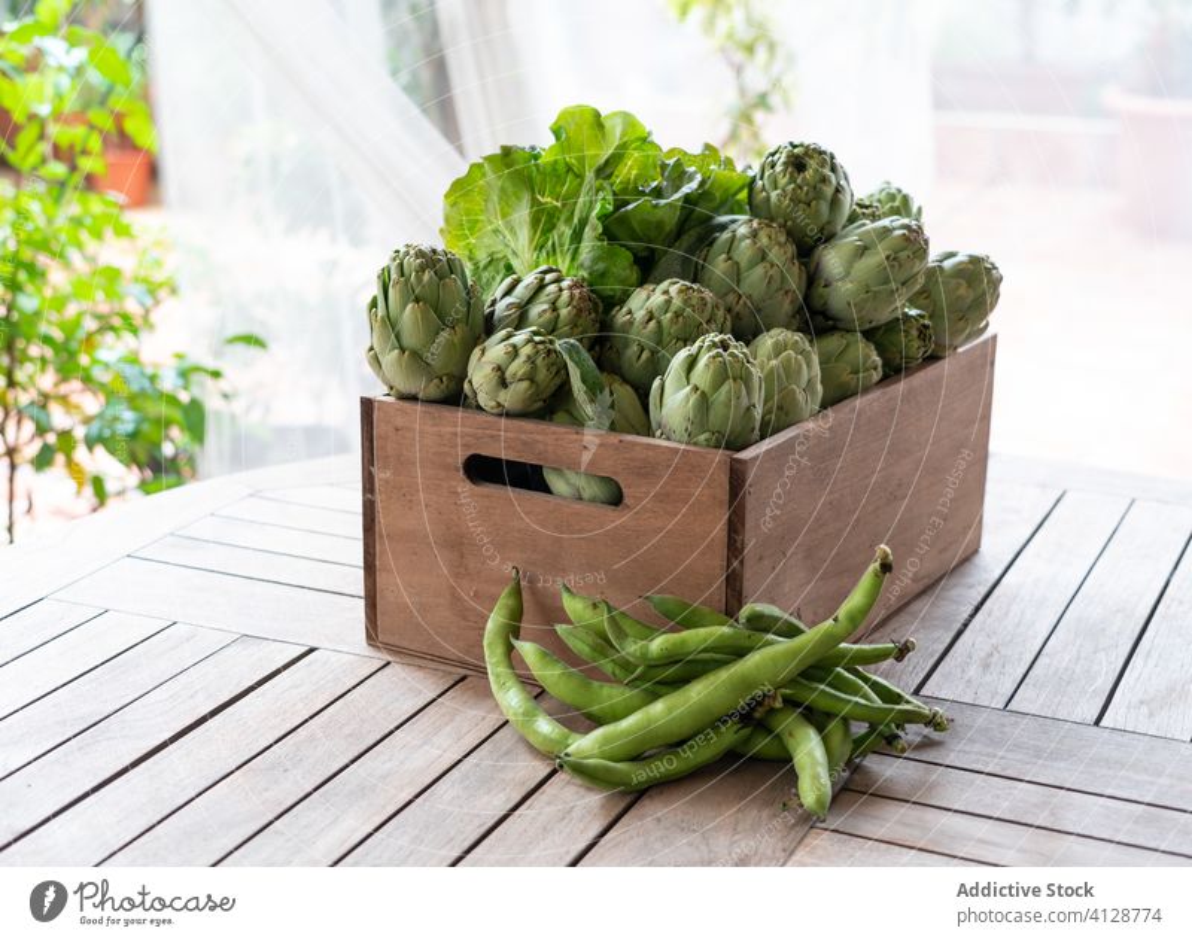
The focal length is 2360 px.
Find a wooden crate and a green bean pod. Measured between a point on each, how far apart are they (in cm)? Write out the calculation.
Wooden crate: at (669, 511), depth ≈ 145.2 cm
Green bean pod: at (735, 680), depth ≈ 139.7 cm
Gap across the image ≈ 10.5 cm
Depth gap = 145.2 − 139.7 = 5.5 cm
Distance = √(gap across the image² + depth gap²) = √(10.5² + 5.5²) = 11.9 cm
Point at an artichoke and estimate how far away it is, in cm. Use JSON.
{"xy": [423, 324], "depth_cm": 148.7}
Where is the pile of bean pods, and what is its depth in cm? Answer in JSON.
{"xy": [708, 688], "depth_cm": 139.7}
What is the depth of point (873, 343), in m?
1.622
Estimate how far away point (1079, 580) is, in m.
1.716
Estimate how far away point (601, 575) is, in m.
1.489
